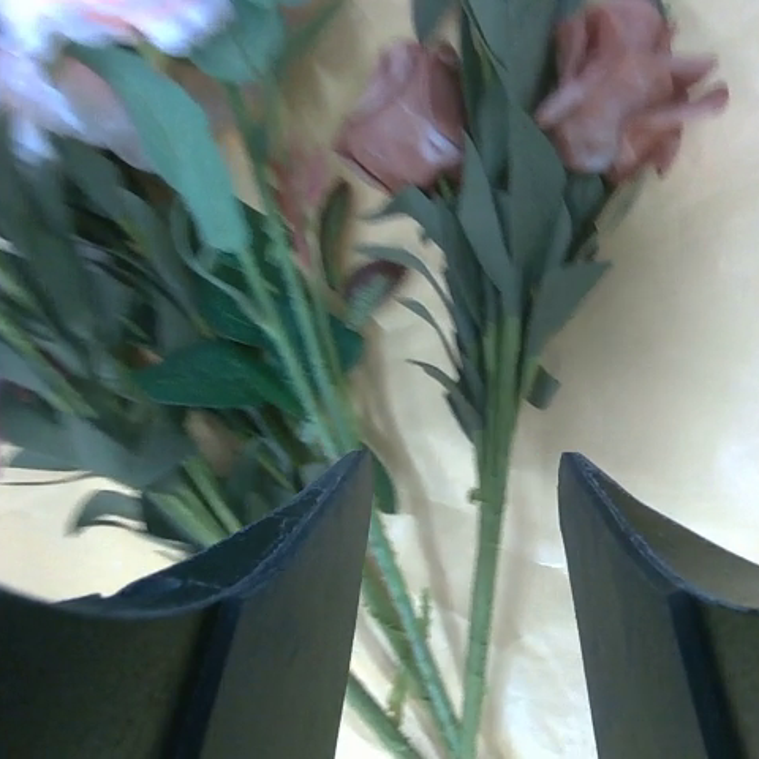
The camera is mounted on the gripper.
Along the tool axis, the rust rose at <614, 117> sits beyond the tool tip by 0.04 m.
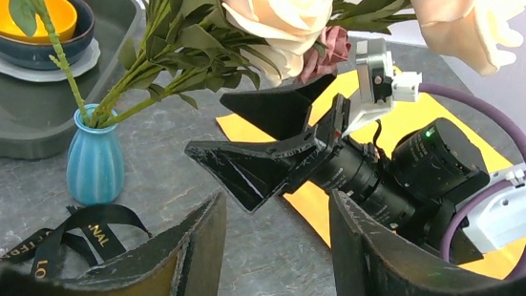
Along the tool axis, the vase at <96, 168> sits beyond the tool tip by 0.15 m.
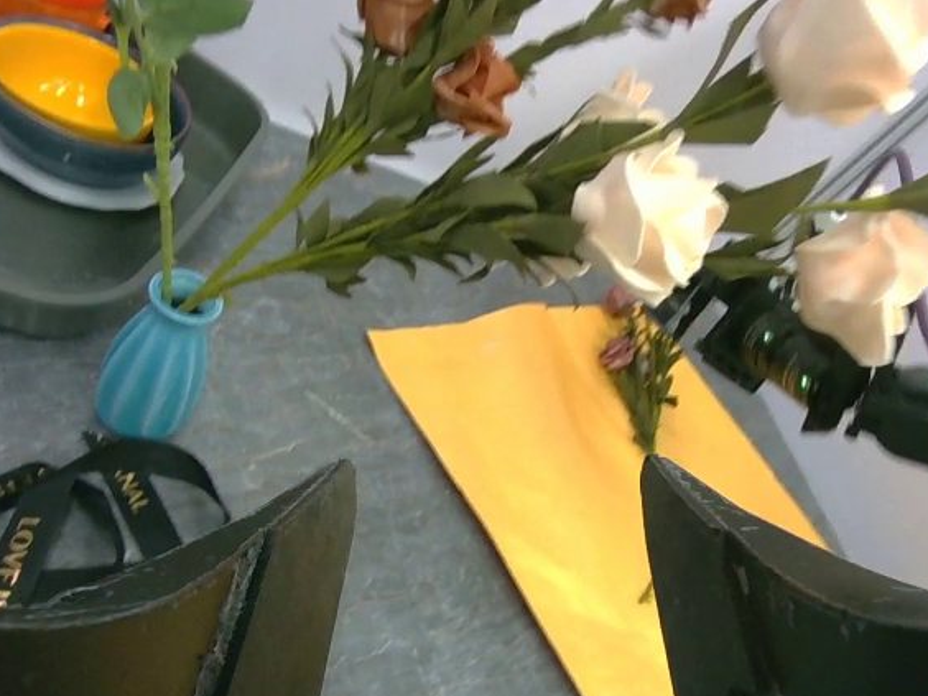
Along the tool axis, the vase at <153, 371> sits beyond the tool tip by 0.17 m.
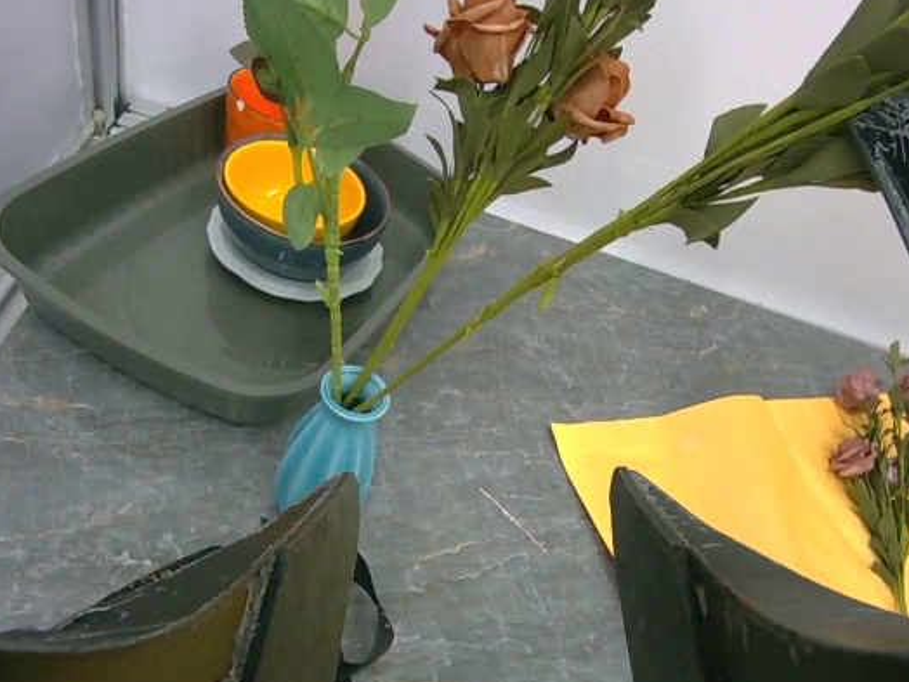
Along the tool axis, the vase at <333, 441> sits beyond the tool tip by 0.15 m.
